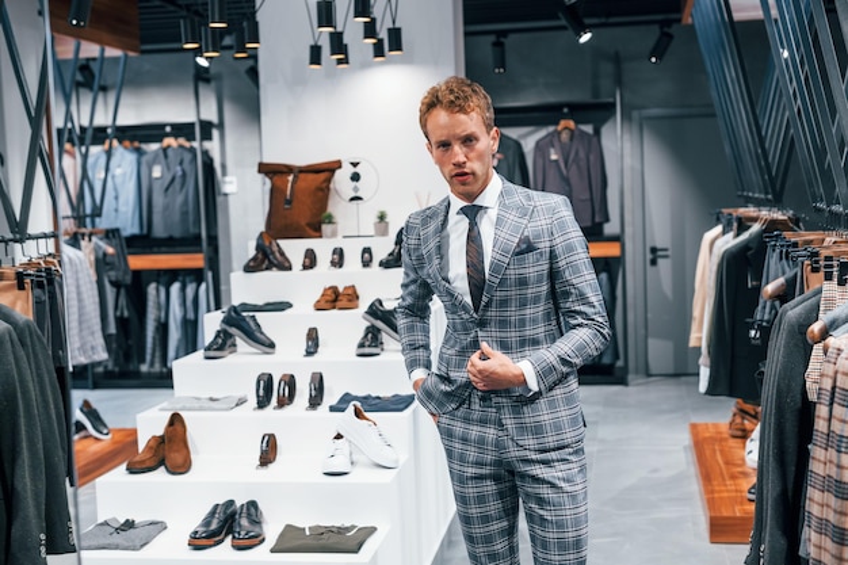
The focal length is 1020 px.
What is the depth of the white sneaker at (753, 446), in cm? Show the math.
Opposite edges: (756, 424), (753, 469)
True size across the line of sight ≈ 22.1 cm
Apparent size = sqrt((756 - 753)^2 + (469 - 424)^2) = 45 px
Depth = focal length * true size / apparent size = 1020 * 22.1 / 45 = 500.9 cm
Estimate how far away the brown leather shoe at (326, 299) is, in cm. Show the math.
Opposite edges: (313, 304), (336, 304)
True size across the line of sight ≈ 11.5 cm
Apparent size = 336 - 313 = 23 px
Depth = focal length * true size / apparent size = 1020 * 11.5 / 23 = 510.0 cm
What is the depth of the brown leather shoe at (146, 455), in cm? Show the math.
Opposite edges: (163, 435), (128, 473)
True size across the line of sight ≈ 19.6 cm
Apparent size = sqrt((163 - 128)^2 + (473 - 435)^2) = 52 px
Depth = focal length * true size / apparent size = 1020 * 19.6 / 52 = 384.5 cm
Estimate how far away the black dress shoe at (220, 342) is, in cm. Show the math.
Opposite edges: (203, 349), (236, 349)
True size across the line of sight ≈ 15.2 cm
Apparent size = 236 - 203 = 33 px
Depth = focal length * true size / apparent size = 1020 * 15.2 / 33 = 469.8 cm
